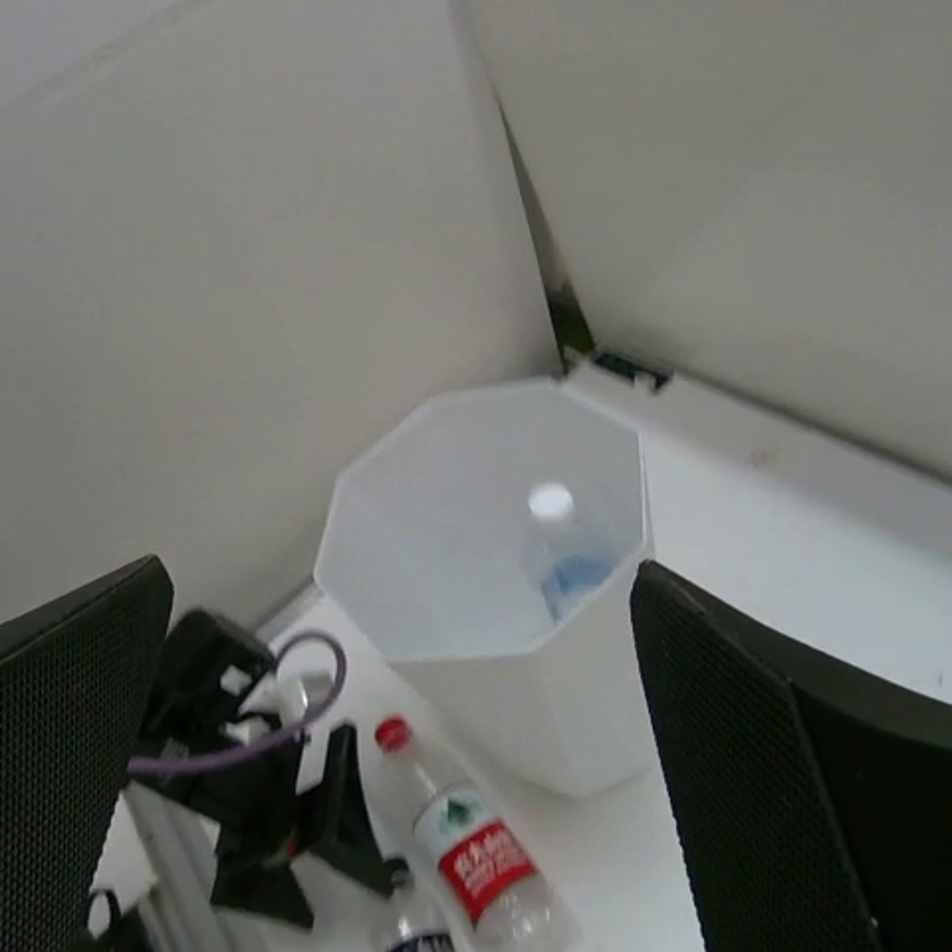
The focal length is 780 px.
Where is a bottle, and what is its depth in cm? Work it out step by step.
Position in the image: (516, 913)
Opposite edges: (433, 861), (501, 818)
Size in the image = sqrt((501 - 433)^2 + (861 - 818)^2) = 80 px
Real size ≈ 6.1 cm
Distance from the camera = focal length * real size / size in the image = 780 * 6.1 / 80 = 59.5 cm
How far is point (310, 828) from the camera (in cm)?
51.8
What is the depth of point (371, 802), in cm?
69.7
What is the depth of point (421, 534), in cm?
59.1
